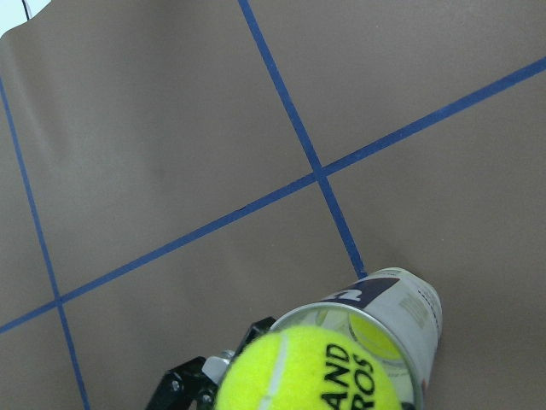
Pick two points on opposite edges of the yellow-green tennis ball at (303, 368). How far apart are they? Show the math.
Physical size: about 5.0 cm
Edge pixels: (229, 368), (381, 368)
Size in pixels = 381 - 229 = 152 px
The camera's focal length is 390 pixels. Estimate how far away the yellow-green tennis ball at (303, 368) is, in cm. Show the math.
Distance = focal length * physical size / size in pixels = 390 * 5.0 / 152 = 12.8 cm
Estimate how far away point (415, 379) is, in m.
0.193
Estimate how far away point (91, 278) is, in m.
0.511
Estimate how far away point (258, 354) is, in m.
0.126
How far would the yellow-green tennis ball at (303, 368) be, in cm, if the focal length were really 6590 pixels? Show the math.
Distance = focal length * physical size / size in pixels = 6590 * 5.0 / 152 = 216.8 cm
